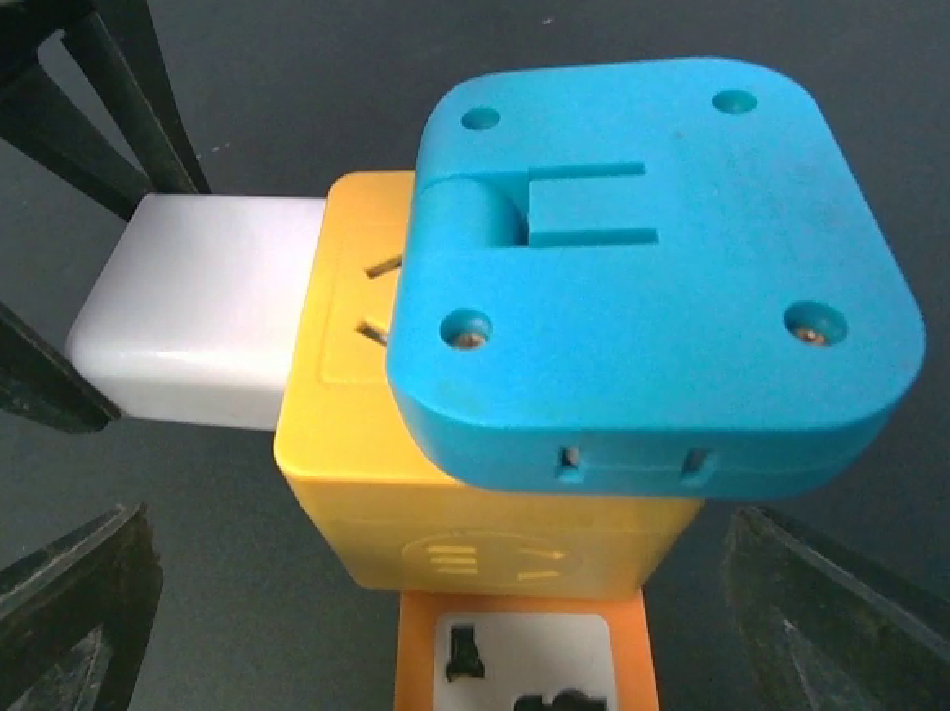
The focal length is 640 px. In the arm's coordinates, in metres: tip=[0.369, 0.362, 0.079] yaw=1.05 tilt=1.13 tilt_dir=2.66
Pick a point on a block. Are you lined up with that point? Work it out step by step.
Block: pixel (653, 291)
Spot straight below the gripper: (439, 543)
Offset right in the picture ≈ 0.027 m
Offset up in the picture ≈ 0.012 m
Picture right, in the arm's axes = (cos(yaw), sin(yaw)) = (cos(1.05), sin(1.05)) = (0.498, 0.867)
Picture up, in the arm's axes = (-sin(yaw), cos(yaw)) = (-0.867, 0.498)
Move = offset right × picture right + offset up × picture up = 0.027 × (0.498, 0.867) + 0.012 × (-0.867, 0.498) = (0.003, 0.029) m
Goal = tip + move = (0.369, 0.362) + (0.003, 0.029) = (0.372, 0.391) m
Length of the move = √(0.003² + 0.029²) = 0.029 m
Lined up (within 0.02 m)? 0.029 ≥ 0.02, so no
